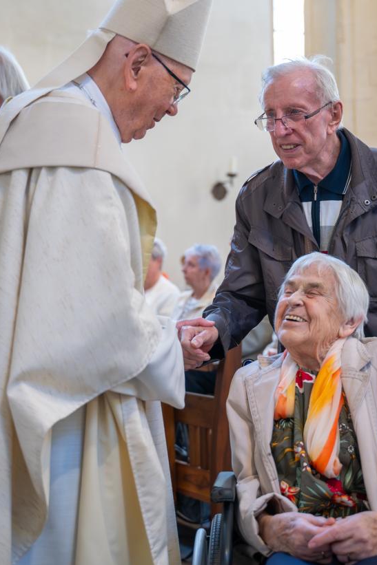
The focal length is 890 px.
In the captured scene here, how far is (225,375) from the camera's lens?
3.05 metres

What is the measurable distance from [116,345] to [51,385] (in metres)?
0.16

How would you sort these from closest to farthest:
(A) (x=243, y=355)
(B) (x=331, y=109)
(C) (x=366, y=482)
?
1. (C) (x=366, y=482)
2. (B) (x=331, y=109)
3. (A) (x=243, y=355)

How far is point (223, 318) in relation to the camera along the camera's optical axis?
9.39 ft

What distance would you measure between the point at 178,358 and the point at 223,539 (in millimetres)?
469

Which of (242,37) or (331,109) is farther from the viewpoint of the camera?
(242,37)

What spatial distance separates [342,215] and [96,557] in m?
1.35

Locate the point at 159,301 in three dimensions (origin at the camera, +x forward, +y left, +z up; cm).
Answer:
(679, 22, -15)

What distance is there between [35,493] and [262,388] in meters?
0.77

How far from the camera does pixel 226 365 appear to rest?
305 cm

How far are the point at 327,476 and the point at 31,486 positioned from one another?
0.79 m

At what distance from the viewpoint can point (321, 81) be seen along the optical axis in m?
2.84

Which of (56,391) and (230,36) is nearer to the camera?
(56,391)

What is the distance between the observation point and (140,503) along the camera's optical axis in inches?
81.6

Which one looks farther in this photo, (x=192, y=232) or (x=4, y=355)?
(x=192, y=232)

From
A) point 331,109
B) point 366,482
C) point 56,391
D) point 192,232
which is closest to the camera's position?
point 56,391

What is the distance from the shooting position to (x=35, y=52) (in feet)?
28.1

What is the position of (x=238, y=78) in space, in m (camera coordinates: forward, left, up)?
(9.96, -0.56, 2.32)

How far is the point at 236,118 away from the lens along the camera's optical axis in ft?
32.6

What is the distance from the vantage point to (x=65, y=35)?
28.5 feet

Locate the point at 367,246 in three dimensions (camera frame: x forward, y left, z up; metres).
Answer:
(2.81, -0.57, 0.11)

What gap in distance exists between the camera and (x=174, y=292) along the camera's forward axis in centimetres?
691

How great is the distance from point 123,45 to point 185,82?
197mm
